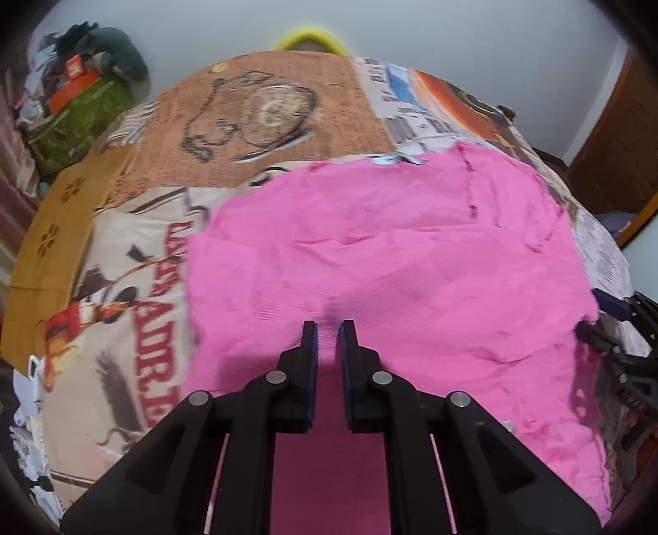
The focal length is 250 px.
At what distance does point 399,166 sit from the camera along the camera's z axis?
8.90 inches

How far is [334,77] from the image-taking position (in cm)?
38.5

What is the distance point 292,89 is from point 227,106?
11.5 cm

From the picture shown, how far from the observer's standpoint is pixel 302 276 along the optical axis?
162mm

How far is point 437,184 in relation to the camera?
21.8cm

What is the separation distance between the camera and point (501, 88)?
3.148 ft

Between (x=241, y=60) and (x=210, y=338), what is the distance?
1.783ft

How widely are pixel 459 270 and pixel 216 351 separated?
0.151 m

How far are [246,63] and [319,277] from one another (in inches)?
19.38

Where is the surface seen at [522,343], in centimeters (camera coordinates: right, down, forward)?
(12.4, 5.1, 12.3)

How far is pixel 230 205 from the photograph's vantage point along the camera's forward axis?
0.221 metres

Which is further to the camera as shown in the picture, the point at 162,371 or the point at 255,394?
the point at 162,371

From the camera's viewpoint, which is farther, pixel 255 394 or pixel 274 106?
pixel 274 106

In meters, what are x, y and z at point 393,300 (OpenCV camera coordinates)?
(0.035, 0.019, 0.135)

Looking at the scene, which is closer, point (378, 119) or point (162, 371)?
point (162, 371)

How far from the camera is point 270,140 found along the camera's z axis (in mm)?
329

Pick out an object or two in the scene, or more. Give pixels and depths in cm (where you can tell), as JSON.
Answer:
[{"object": "pink buttoned cardigan", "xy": [391, 255], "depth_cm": 16.2}, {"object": "wooden door", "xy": [617, 144]}]

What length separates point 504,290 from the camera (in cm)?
13.4
